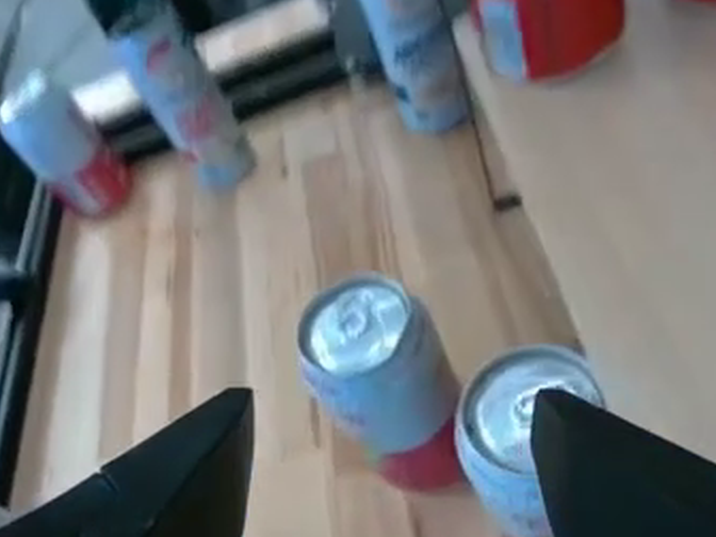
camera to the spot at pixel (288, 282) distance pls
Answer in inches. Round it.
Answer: roughly 20 in
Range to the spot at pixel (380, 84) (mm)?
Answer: roughly 625 mm
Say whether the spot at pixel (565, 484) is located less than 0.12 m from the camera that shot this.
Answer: yep
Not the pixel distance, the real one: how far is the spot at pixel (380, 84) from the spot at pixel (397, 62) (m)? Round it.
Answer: roughly 0.11 m
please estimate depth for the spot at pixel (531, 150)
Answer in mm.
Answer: roughly 302 mm
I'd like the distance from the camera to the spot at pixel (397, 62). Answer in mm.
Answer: roughly 512 mm
